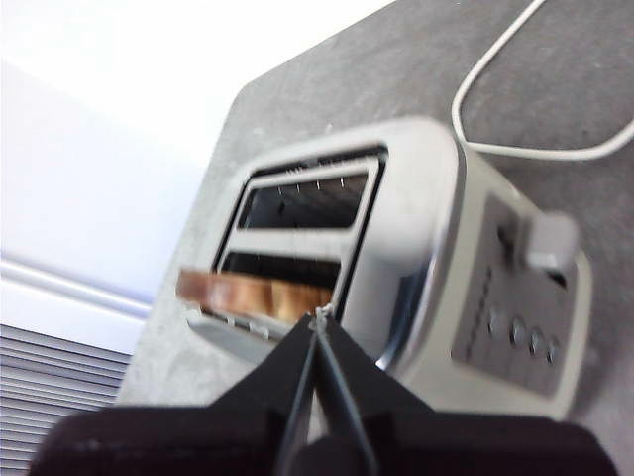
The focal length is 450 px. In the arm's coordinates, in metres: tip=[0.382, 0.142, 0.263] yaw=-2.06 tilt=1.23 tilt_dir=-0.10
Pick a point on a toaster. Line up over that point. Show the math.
Toaster: pixel (461, 283)
Going straight down, the gripper lands at: (612, 464)
Gap right in the picture: about 0.008 m (measured in the arm's xy plane; from this camera angle, the point appears left of the landing spot)
Gap up in the picture: about 0.049 m
Picture right, in the arm's axes = (cos(yaw), sin(yaw)) = (cos(-2.06), sin(-2.06)) = (-0.470, -0.883)
Picture up, in the arm's axes = (-sin(yaw), cos(yaw)) = (0.883, -0.470)
Move = gap right * picture right + gap up * picture up = 0.008 * (-0.470, -0.883) + 0.049 * (0.883, -0.470) = (0.040, -0.030) m
New position = tip + move = (0.382, 0.142) + (0.040, -0.030) = (0.422, 0.112) m
Distance to move = sqrt(0.040^2 + (-0.030)^2) = 0.050 m
Lined up already (within 0.02 m)? 0.050 >= 0.02, so no
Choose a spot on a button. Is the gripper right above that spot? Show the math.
Button: pixel (518, 329)
Going straight down, the gripper lands at: (612, 464)
Gap right in the picture: about 0.007 m (measured in the arm's xy plane; from this camera angle, the point appears left of the landing spot)
Gap up in the picture: about 0.046 m
Picture right, in the arm's axes = (cos(yaw), sin(yaw)) = (cos(-2.06), sin(-2.06)) = (-0.470, -0.883)
Picture up, in the arm's axes = (-sin(yaw), cos(yaw)) = (0.883, -0.470)
Move = gap right * picture right + gap up * picture up = 0.007 * (-0.470, -0.883) + 0.046 * (0.883, -0.470) = (0.037, -0.028) m
New position = tip + move = (0.382, 0.142) + (0.037, -0.028) = (0.419, 0.114) m
Distance to move = sqrt(0.037^2 + (-0.028)^2) = 0.046 m
Lined up (within 0.02 m)? 0.046 >= 0.02, so no
